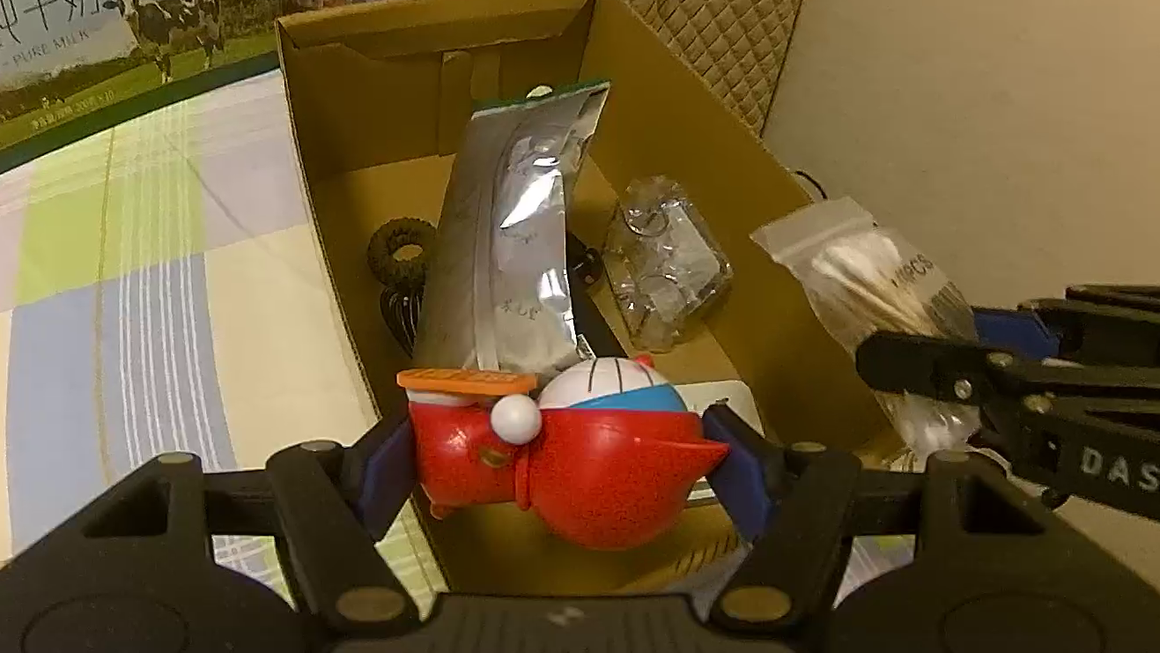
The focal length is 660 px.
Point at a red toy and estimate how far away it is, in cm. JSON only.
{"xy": [610, 453], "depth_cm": 12.2}
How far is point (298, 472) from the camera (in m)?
0.089
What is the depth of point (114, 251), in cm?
35.8
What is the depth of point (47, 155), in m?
0.395
